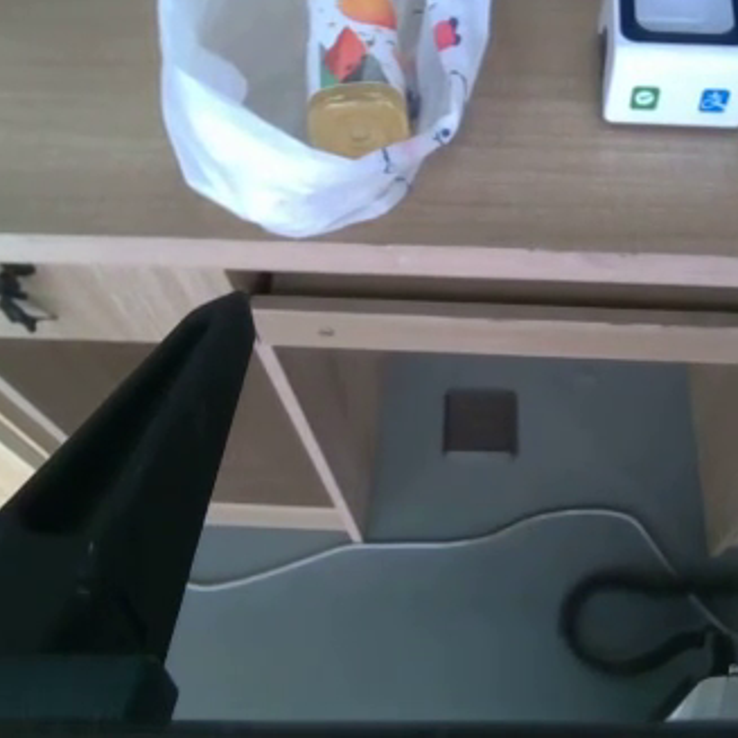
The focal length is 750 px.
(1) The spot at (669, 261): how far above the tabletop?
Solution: ~0.0 cm
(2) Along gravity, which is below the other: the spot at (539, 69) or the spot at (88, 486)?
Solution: The spot at (539, 69)
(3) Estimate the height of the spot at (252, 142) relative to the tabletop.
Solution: ~8.3 cm
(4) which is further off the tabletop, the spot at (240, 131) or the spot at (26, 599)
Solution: The spot at (26, 599)
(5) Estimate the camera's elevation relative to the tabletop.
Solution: ~35.3 cm
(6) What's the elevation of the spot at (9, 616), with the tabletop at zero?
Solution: ~28.0 cm
